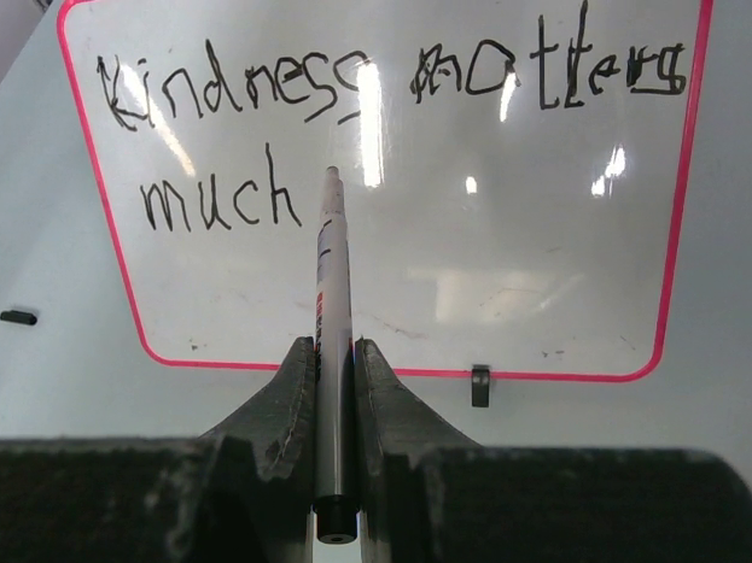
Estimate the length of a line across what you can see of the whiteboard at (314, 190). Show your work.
Physical size ≈ 41.8 cm
Endpoints: (100, 190), (683, 190)
Apparent size = 683 - 100 = 583 px
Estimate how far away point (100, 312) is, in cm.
54.1
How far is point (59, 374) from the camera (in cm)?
52.0
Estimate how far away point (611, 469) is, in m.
0.033
